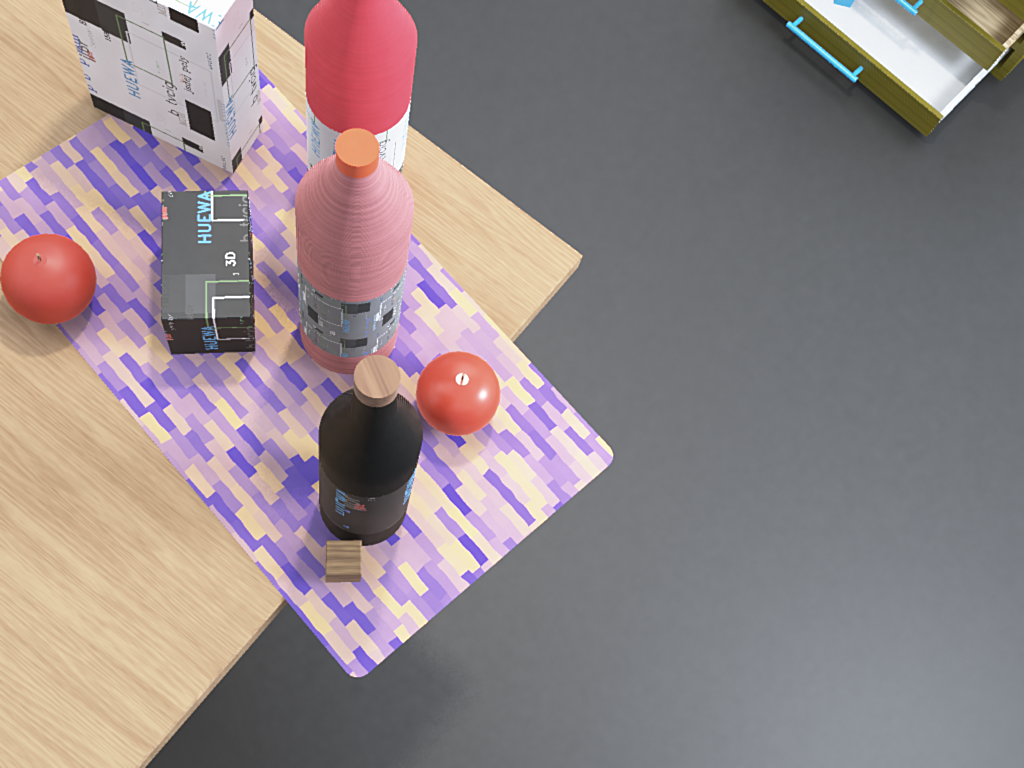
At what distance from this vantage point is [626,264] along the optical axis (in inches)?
84.90

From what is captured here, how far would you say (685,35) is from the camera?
2352 millimetres

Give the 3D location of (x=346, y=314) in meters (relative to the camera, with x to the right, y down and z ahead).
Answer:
(-0.133, -0.056, 1.000)

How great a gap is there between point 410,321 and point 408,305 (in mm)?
16

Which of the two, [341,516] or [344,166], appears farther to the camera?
[341,516]

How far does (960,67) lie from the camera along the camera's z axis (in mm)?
2390

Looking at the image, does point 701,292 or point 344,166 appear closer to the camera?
point 344,166

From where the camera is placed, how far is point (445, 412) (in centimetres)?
106.1

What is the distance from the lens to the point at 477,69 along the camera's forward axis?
88.94 inches

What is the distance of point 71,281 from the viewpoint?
1051 millimetres

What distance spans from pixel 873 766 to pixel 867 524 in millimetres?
382

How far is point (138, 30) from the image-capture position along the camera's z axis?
102.6 centimetres

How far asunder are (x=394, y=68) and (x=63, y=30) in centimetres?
43.4

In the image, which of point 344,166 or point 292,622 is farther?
point 292,622

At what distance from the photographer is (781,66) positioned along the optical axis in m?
2.36

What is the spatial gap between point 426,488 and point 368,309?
0.18 m

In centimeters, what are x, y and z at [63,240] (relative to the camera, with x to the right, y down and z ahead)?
(-38.3, -12.3, 106.3)

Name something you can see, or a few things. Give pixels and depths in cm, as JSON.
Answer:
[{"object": "block", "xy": [343, 560], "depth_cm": 103.0}, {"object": "bottle", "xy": [351, 253], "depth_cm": 90.4}]
